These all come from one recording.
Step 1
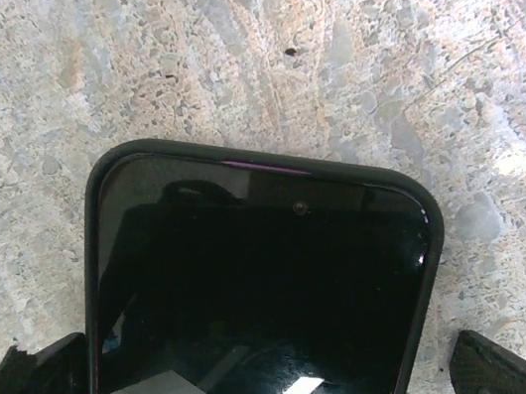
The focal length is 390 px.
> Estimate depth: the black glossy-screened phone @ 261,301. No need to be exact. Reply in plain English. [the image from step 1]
Its depth is about 9 cm.
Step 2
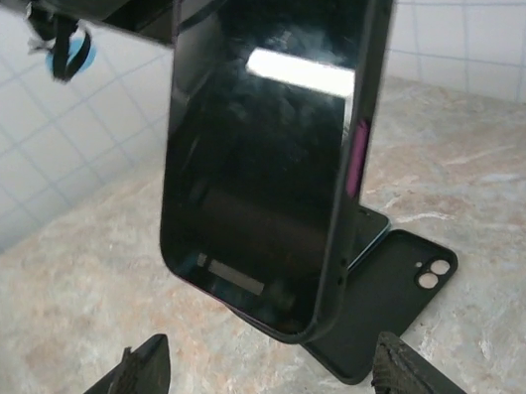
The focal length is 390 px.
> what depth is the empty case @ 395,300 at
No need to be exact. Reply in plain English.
Looks like 33 cm.
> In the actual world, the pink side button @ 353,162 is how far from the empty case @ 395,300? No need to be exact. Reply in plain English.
Roughly 28 cm in a straight line.
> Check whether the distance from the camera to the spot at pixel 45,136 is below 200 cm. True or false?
true
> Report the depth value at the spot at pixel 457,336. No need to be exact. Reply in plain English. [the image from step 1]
Around 9 cm.
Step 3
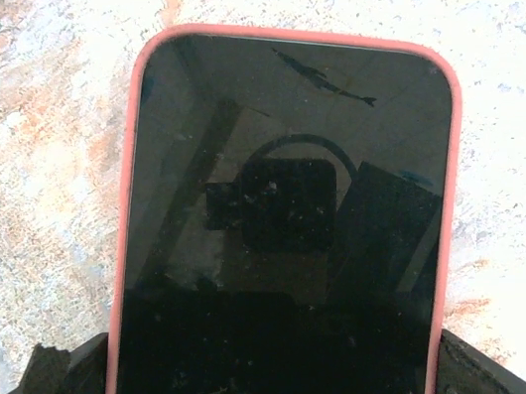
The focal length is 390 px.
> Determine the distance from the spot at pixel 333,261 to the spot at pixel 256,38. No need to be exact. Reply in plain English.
Estimated: 5 cm.
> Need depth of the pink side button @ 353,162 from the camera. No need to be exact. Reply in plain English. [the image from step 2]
I'd say 9 cm.
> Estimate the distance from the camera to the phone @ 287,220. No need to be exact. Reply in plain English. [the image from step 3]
Maybe 8 cm.
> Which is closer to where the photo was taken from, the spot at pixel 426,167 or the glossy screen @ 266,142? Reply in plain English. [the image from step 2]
The nearer one is the glossy screen @ 266,142.
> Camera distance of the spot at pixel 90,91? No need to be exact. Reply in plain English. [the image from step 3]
About 10 cm.
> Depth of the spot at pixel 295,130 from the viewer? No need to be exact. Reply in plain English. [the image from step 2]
10 cm or so.
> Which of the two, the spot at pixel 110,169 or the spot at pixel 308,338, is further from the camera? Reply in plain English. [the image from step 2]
The spot at pixel 110,169 lies farther out.
